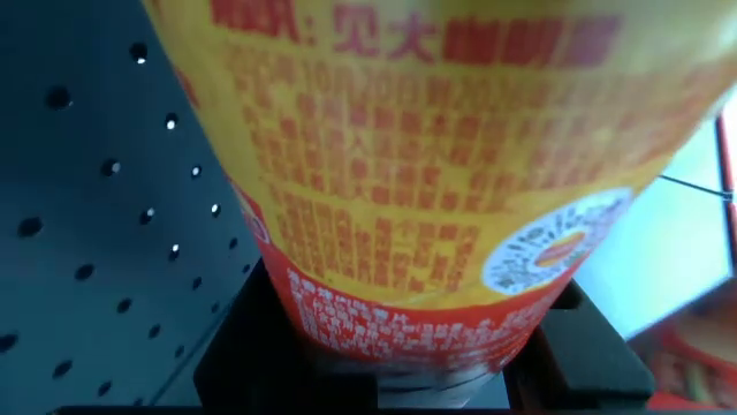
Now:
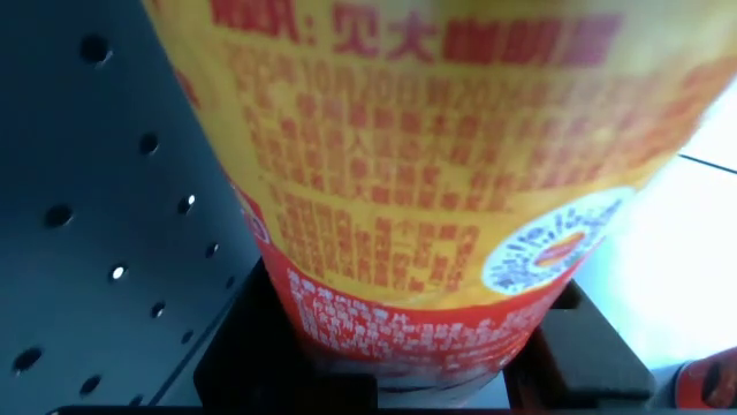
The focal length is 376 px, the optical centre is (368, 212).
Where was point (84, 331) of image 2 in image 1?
[154, 292]
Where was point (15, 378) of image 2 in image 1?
[118, 316]
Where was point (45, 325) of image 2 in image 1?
[135, 285]
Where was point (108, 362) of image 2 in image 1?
[166, 317]
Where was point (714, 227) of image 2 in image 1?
[658, 232]
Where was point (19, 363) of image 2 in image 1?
[120, 307]
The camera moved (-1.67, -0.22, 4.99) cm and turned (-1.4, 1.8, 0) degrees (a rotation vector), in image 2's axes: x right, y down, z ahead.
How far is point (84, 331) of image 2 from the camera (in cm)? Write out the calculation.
Match in image 1: (154, 292)
Lens distortion: small
With the camera's turn undone = (154, 292) rotated by (1.4, -1.8, 0) degrees = (139, 284)
Disparity in x = 139 − 84 = 55 px
Pixels from centre = 139 − 368 = -229 px
Depth = (focal length × move right − pixels from centre × move ahead) ÷ disparity = (376 × (-1.67) − (-229) × 4.99) ÷ 55 = (-627.92 − (-1142.71)) ÷ 55 = 514.79 ÷ 55 = 9.4 cm
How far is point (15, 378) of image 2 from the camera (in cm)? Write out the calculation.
Match in image 1: (118, 316)
Lens distortion: small
With the camera's turn undone = (118, 316) rotated by (1.4, -1.8, 0) degrees = (102, 308)
Disparity in x = 102 − 15 = 87 px
Pixels from centre = 102 − 368 = -266 px
Depth = (focal length × move right − pixels from centre × move ahead) ÷ disparity = (376 × (-1.67) − (-266) × 4.99) ÷ 87 = (-627.92 − (-1327.34)) ÷ 87 = 699.42 ÷ 87 = 8.0 cm
